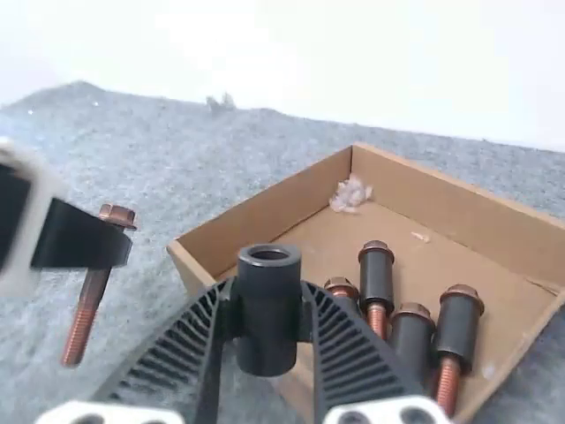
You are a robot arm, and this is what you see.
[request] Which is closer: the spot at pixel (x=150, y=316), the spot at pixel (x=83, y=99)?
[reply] Closer: the spot at pixel (x=150, y=316)
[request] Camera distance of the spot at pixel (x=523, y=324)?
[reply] The camera is 203 mm from the spot at pixel (x=523, y=324).
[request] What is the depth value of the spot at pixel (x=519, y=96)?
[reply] Approximately 333 mm.
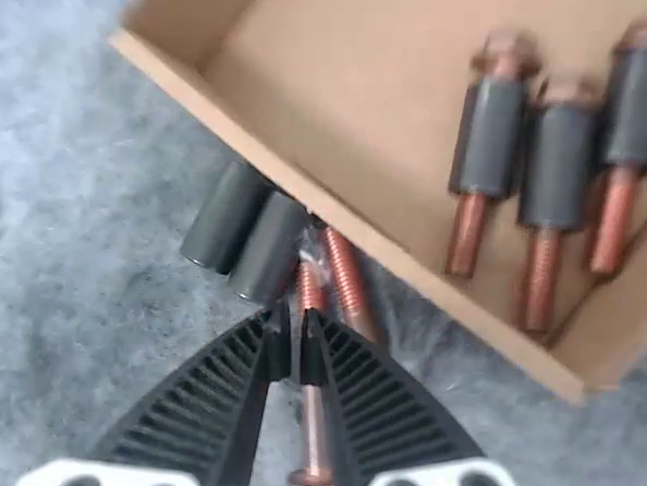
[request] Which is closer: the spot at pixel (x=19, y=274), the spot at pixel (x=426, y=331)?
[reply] Closer: the spot at pixel (x=426, y=331)
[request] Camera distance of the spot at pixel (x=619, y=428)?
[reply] The camera is 142 mm from the spot at pixel (x=619, y=428).
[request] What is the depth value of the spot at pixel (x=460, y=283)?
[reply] Approximately 155 mm.
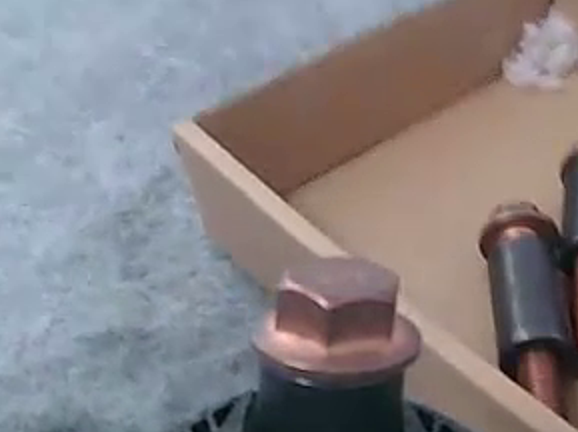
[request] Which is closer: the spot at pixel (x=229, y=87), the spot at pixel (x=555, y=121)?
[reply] Closer: the spot at pixel (x=555, y=121)
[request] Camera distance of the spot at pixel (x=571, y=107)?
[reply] The camera is 290 mm from the spot at pixel (x=571, y=107).
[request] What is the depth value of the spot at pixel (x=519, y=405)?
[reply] Approximately 159 mm.
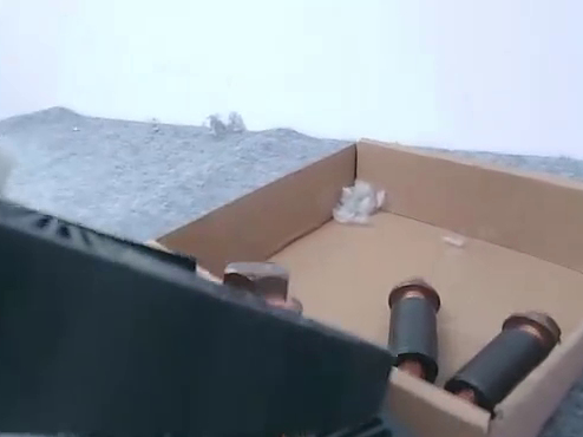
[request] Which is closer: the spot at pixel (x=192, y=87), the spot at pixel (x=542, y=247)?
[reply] Closer: the spot at pixel (x=542, y=247)
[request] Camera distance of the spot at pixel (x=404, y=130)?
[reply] The camera is 442 mm from the spot at pixel (x=404, y=130).
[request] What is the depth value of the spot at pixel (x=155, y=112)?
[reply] Approximately 581 mm.
